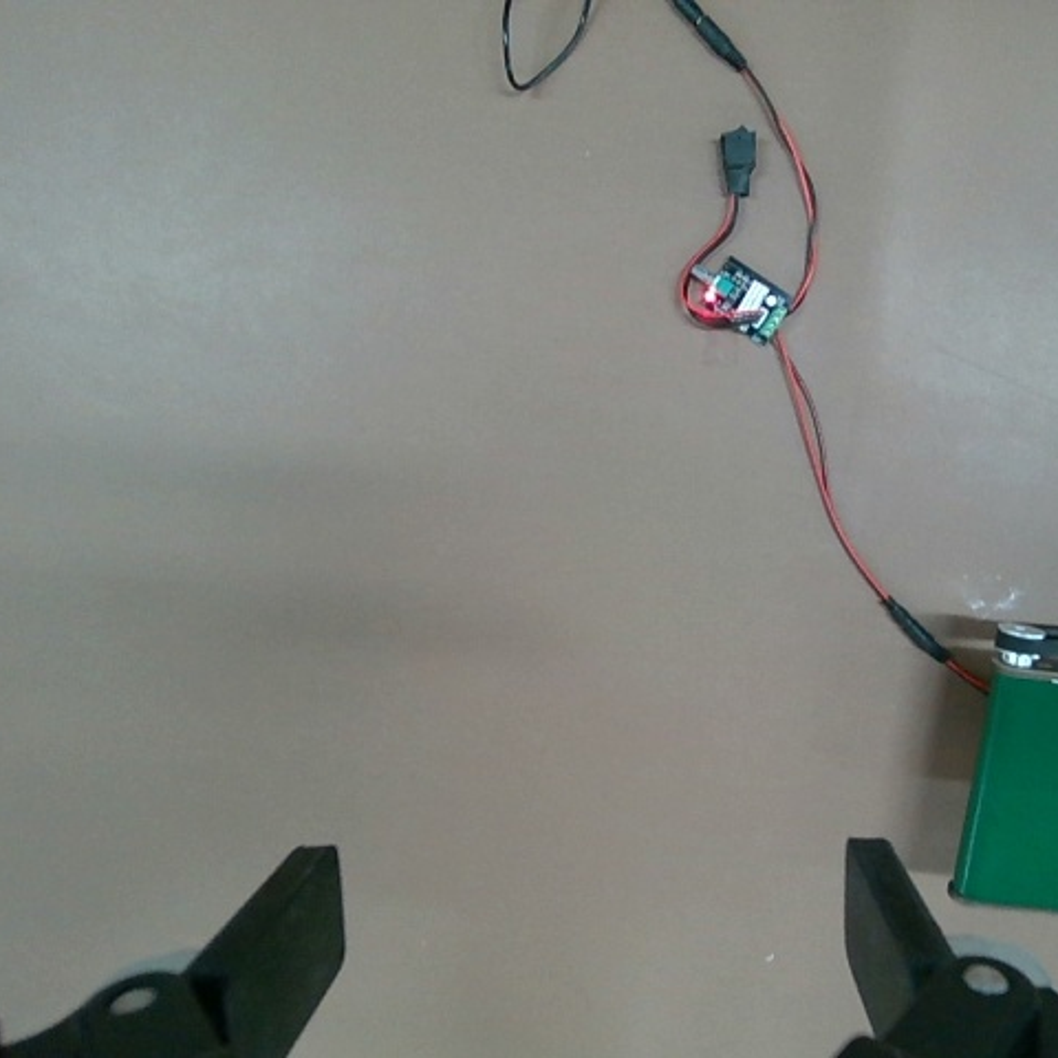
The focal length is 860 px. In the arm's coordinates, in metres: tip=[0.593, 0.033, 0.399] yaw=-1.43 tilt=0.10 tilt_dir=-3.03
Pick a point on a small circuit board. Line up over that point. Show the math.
Small circuit board: at (741, 292)
Where the gripper would land: (639, 521)
Gap right in the image ≈ 0.067 m
Gap up in the image ≈ 0.144 m
Image right, in the arm's axes = (cos(yaw), sin(yaw)) = (cos(-1.43), sin(-1.43)) = (0.140, -0.990)
Image up, in the arm's axes = (-sin(yaw), cos(yaw)) = (0.990, 0.140)
Move = gap right × image right + gap up × image up = 0.067 × (0.140, -0.990) + 0.144 × (0.990, 0.140) = (0.152, -0.046) m
New position = tip + move = (0.593, 0.033) + (0.152, -0.046) = (0.745, -0.013) m
Length of the move = √(0.152² + (-0.046)²) = 0.159 m
Lined up before the move (within 0.02 m)? 0.159 ≥ 0.02, so no
